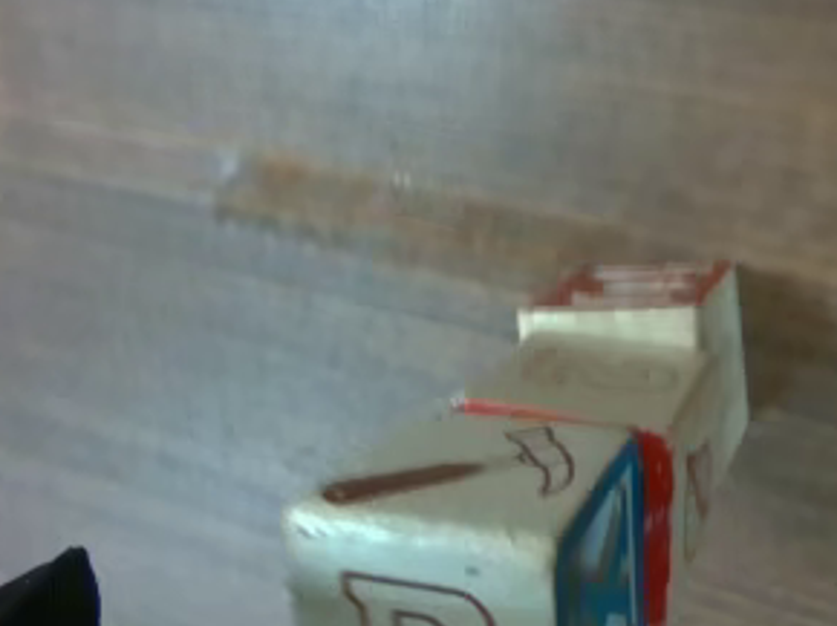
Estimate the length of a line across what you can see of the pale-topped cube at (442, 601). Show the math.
Real span ≈ 3.9 cm
Opposite edges: (295, 601), (642, 601)
Span in pixels = 642 − 295 = 347 px
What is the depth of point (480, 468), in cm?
10.3
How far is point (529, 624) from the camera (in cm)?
8.9
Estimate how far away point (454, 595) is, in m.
0.091
